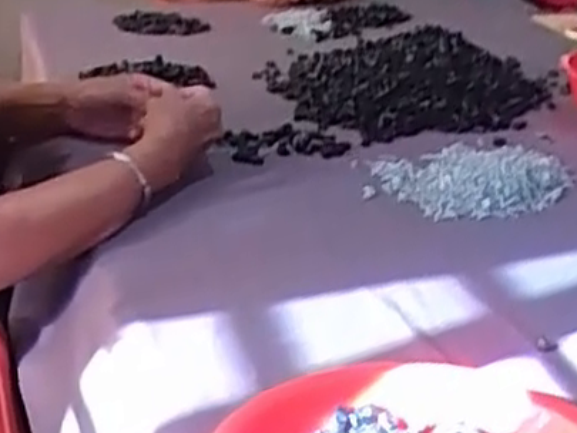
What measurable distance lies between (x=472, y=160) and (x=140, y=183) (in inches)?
14.63

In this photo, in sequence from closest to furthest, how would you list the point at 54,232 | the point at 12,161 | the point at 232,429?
the point at 232,429 < the point at 54,232 < the point at 12,161

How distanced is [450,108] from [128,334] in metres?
0.581

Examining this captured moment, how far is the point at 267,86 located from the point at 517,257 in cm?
56.1

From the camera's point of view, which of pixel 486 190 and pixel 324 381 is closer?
pixel 324 381

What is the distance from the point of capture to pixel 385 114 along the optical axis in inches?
46.51

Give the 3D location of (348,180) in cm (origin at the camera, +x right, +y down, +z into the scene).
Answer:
(6.2, -3.8, 100.9)

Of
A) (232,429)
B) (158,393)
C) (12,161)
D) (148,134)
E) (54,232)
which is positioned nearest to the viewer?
(232,429)

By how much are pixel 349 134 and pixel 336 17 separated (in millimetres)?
554

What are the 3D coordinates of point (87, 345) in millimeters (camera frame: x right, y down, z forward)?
(-155, 100, 762)

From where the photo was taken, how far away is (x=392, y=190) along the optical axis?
98.6 cm

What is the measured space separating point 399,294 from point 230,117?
1.464 ft

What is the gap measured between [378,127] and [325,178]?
18.4cm

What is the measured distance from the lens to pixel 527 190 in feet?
3.236

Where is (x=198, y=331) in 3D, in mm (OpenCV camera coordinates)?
(-68, 87, 742)

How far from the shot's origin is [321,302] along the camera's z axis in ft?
2.495

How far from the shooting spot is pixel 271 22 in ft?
5.381

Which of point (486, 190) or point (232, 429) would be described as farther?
point (486, 190)

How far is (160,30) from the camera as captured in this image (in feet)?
5.361

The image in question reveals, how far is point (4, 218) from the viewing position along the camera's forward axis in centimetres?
81.5

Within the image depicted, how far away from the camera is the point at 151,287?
2.604ft

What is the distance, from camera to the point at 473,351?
0.706 metres

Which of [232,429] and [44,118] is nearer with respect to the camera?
[232,429]
